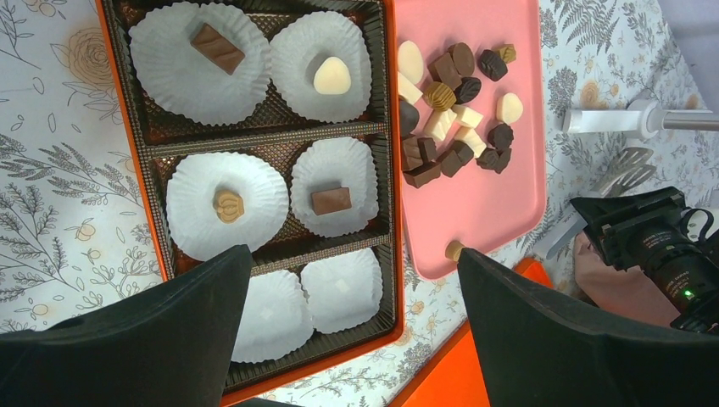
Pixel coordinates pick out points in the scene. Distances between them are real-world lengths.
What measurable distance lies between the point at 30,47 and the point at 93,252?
0.483ft

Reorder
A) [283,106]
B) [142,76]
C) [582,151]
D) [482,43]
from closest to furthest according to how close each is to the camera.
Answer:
[142,76], [283,106], [482,43], [582,151]

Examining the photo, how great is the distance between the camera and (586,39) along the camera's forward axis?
475mm

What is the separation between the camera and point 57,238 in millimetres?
270

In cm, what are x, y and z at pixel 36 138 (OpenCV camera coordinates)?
(-22.6, -4.8, 25.1)

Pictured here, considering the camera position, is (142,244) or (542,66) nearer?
(142,244)

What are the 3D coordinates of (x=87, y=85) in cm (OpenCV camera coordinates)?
(-19.5, -8.7, 25.7)

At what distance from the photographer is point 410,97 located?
13.87 inches

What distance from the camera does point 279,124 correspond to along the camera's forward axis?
0.310 m

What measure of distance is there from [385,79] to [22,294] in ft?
1.066

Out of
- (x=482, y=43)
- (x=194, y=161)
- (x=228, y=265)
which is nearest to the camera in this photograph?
(x=228, y=265)

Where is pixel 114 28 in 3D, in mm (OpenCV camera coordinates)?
(-152, -111, 223)

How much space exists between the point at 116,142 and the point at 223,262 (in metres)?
0.218

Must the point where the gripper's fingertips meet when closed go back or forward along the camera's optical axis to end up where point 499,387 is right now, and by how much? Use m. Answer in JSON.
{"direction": "back", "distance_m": 0.043}

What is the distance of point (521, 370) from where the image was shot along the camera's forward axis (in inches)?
3.68

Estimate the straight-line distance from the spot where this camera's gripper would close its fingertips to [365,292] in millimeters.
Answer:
259

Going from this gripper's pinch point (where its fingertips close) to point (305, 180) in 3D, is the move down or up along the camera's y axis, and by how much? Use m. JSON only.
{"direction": "up", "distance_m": 0.043}

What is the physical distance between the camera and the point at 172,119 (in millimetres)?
274

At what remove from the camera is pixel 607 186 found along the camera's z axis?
56.4cm

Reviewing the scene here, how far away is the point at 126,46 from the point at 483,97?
1.127 ft

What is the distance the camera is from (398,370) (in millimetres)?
461

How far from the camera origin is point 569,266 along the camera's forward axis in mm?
578

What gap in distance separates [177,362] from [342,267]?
29.5cm

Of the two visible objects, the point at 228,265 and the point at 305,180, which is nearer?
the point at 228,265

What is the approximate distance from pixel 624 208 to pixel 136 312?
53.5 cm

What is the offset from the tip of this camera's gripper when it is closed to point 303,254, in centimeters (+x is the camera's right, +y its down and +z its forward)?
(-4.8, 2.2, 16.5)

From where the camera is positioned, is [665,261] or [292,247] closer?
[292,247]
